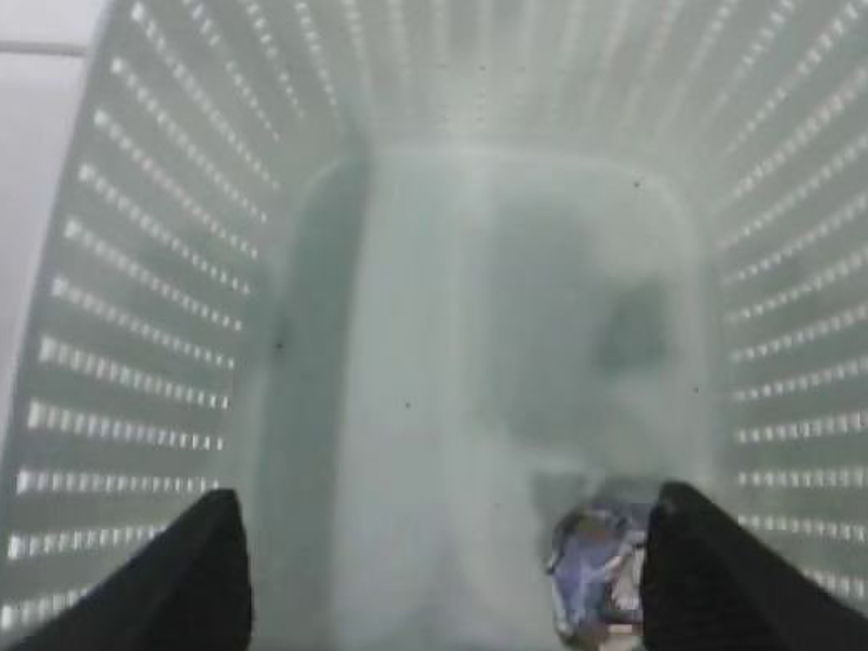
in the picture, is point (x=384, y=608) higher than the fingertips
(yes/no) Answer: no
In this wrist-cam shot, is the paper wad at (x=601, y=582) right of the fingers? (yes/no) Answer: yes
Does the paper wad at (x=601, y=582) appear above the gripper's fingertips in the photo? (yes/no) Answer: no
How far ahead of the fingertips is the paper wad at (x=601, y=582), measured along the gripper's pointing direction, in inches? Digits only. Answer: 2.1
